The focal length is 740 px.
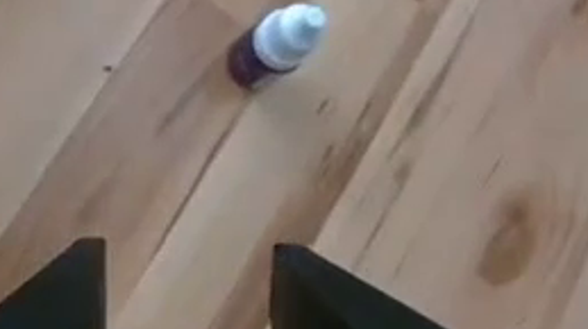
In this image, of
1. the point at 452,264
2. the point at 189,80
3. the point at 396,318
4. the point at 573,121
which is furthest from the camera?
the point at 573,121

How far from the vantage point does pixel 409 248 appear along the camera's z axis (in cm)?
27.0

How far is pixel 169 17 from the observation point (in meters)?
0.242

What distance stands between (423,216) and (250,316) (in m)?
0.073

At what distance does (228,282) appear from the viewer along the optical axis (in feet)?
0.789

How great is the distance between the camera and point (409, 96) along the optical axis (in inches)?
10.94

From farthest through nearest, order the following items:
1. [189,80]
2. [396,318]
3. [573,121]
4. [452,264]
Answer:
1. [573,121]
2. [452,264]
3. [189,80]
4. [396,318]

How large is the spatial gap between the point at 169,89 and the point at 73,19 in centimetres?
3.9

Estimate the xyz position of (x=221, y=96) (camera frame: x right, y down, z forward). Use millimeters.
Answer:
(-25, -23, 247)

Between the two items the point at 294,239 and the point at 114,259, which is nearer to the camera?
the point at 114,259

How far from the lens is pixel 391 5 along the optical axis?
0.917 feet

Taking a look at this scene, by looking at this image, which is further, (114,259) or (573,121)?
(573,121)

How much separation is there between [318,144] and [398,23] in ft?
0.184

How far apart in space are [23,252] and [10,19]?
0.074 m

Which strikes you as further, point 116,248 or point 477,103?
point 477,103

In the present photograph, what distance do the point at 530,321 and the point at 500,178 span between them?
2.05 inches

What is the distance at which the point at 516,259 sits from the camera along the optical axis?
288 mm

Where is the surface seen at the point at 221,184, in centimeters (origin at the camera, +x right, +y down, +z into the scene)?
(-2.5, 0.7, 24.3)

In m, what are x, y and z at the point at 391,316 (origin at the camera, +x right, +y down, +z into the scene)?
(0.010, 0.017, 0.085)

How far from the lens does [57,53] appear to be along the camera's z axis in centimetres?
22.4

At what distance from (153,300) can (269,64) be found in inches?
3.23

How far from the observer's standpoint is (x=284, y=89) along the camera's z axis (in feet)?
0.843

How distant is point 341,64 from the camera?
268 mm
